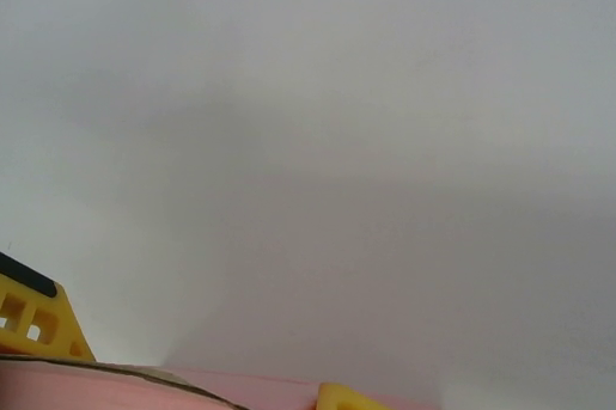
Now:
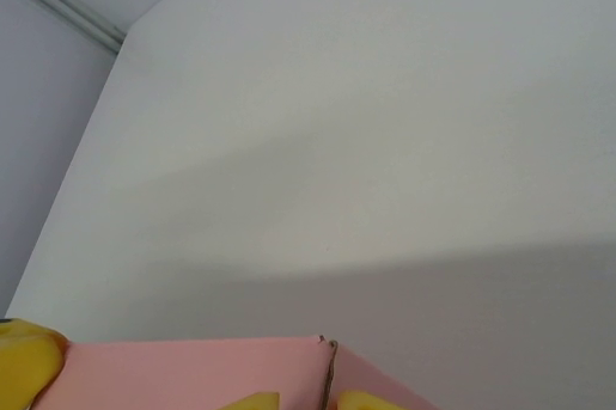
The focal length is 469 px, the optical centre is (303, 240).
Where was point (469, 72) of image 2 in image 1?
[502, 194]
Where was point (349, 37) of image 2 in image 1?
[366, 64]
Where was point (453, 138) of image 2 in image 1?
[468, 273]
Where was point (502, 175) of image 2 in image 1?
[513, 349]
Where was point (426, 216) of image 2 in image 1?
[418, 358]
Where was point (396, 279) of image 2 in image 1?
out of view
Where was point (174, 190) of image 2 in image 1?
[111, 163]
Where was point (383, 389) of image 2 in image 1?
moved
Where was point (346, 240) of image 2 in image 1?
[320, 342]
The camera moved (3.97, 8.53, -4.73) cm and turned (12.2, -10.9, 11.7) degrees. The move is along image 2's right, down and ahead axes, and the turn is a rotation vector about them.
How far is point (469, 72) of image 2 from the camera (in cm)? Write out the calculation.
In image 1: (502, 194)
Lens distortion: small
Without the rotation = (502, 194) rotated by (-12.2, 10.9, -11.7) degrees = (611, 241)
Parallax in y = 241 − 72 = 169 px
Pixels from centre = 241 − 240 = 1 px
Depth = (focal length × move down − pixels from centre × move ahead) ÷ parallax = (469 × 8.53 − 1 × (-4.73)) ÷ 169 = (4000.57 − (-4.73)) ÷ 169 = 4005.3 ÷ 169 = 23.7 cm
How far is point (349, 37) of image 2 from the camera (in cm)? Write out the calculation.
In image 1: (366, 64)
Lens distortion: small
Without the rotation = (366, 64) rotated by (-12.2, 10.9, -11.7) degrees = (427, 149)
Parallax in y = 149 − 37 = 112 px
Pixels from centre = 149 − 240 = -91 px
Depth = (focal length × move down − pixels from centre × move ahead) ÷ parallax = (469 × 8.53 − (-91) × (-4.73)) ÷ 112 = (4000.57 − 430.43) ÷ 112 = 3570.14 ÷ 112 = 31.9 cm
